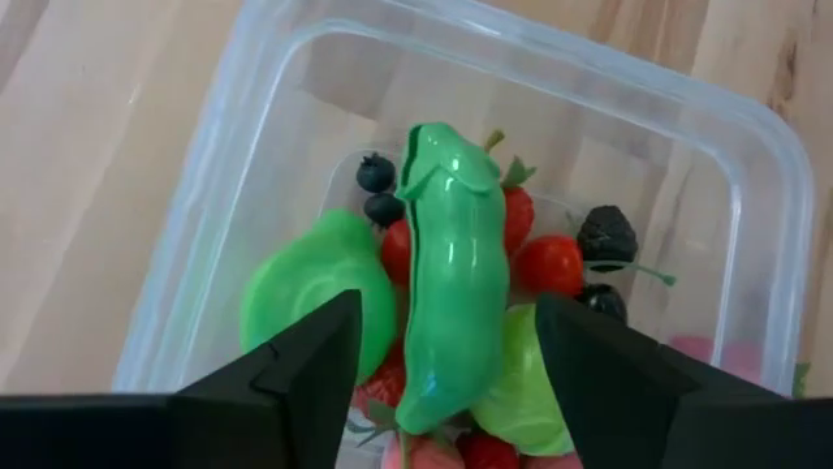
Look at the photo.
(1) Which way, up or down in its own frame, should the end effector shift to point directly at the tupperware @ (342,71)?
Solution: up
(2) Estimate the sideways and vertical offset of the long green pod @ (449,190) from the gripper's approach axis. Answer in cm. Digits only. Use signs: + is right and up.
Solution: [-0.2, 2.6]
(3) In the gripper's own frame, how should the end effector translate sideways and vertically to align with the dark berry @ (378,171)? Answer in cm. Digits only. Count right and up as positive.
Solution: [-2.7, 2.4]
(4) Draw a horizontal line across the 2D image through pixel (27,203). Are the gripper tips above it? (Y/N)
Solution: N.
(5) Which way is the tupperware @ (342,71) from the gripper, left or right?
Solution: left
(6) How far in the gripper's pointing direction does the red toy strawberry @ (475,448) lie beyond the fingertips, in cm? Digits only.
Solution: 2.2
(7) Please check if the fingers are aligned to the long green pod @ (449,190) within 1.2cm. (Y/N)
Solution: N.
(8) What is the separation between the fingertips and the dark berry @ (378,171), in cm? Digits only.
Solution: 7.7
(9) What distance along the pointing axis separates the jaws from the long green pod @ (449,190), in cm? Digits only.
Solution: 2.5
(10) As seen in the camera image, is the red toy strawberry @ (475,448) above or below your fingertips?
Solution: Below.
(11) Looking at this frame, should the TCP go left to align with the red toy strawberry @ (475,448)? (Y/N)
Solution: N.
